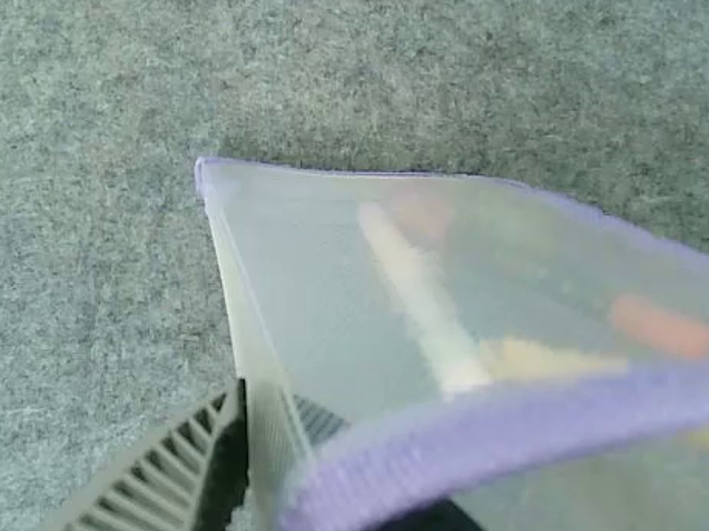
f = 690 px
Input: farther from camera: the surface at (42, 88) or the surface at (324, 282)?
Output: The surface at (42, 88)
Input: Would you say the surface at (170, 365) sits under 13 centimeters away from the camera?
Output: No
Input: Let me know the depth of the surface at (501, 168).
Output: 29.8 centimeters
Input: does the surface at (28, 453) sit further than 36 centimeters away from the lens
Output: No
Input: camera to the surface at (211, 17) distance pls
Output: 28.8 centimeters
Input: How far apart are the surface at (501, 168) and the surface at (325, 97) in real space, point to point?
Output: 7.9 centimeters
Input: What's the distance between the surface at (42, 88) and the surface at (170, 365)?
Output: 12.3 centimeters
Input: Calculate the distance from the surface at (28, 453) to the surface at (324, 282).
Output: 14.2 centimeters
